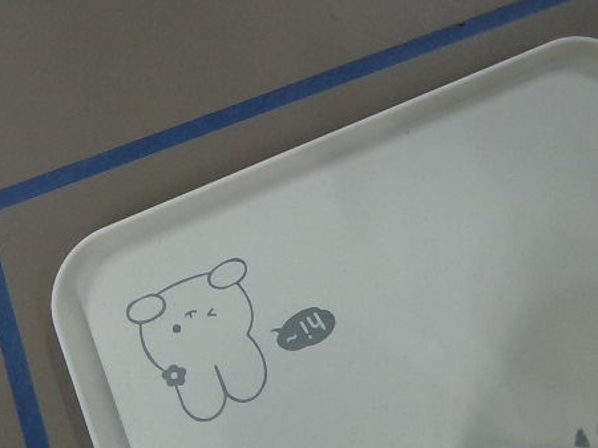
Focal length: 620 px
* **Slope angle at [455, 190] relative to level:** 0 deg
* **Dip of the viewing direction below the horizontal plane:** 79 deg
